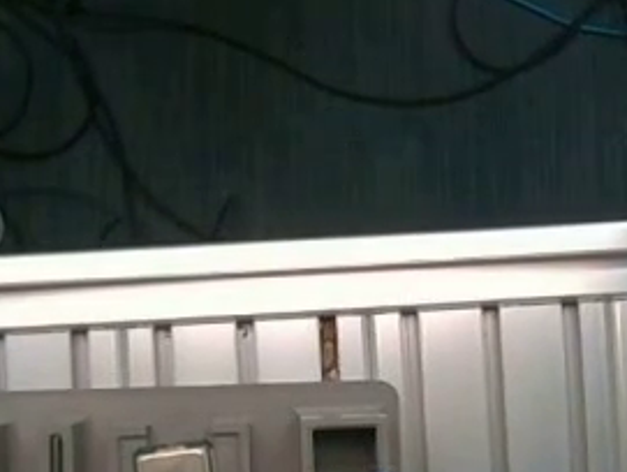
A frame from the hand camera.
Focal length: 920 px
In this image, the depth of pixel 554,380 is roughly 0.4 m.
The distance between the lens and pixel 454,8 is 1.3 m.
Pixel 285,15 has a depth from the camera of 1.3 m.
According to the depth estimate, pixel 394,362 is 0.4 m from the camera.
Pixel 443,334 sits 0.4 m from the camera.
